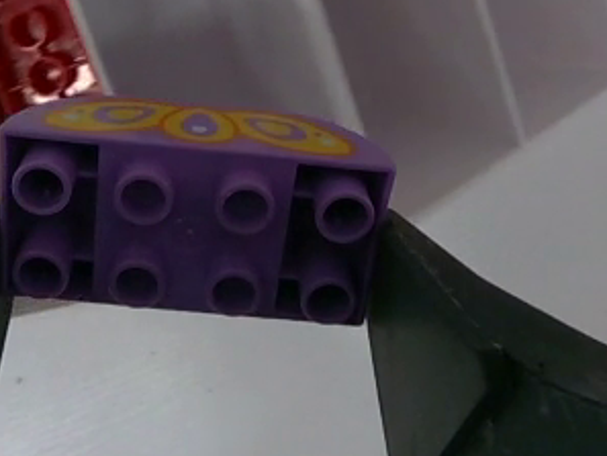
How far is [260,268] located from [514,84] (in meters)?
0.171

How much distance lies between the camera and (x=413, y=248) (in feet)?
0.408

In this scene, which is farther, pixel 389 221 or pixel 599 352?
pixel 389 221

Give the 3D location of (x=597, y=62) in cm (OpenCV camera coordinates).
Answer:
(9.1, -5.2, 25.4)

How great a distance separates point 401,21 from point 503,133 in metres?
0.058

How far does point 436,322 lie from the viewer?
0.103m

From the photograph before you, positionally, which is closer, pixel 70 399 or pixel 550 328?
pixel 550 328

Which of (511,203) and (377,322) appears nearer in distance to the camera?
(377,322)

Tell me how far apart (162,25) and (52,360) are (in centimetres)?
13.9

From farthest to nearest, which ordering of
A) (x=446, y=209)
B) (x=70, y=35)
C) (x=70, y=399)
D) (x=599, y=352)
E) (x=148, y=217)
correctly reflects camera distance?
(x=446, y=209), (x=70, y=399), (x=70, y=35), (x=148, y=217), (x=599, y=352)

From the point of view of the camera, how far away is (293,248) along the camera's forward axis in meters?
0.132

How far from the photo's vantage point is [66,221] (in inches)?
5.00

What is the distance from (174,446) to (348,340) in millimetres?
84

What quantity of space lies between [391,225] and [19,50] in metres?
0.165

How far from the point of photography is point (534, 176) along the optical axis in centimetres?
35.1

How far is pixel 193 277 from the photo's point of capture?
0.128 metres

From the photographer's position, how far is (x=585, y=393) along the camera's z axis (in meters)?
0.072

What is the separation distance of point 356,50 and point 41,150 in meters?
0.207

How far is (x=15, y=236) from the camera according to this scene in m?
0.127

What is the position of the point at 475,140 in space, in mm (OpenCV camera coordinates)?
(48, -25, 232)

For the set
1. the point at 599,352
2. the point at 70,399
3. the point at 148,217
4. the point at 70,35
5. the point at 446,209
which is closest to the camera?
the point at 599,352

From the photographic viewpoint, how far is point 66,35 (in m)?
0.248

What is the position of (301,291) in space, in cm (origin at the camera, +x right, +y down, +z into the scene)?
(-0.1, 1.0, 13.1)
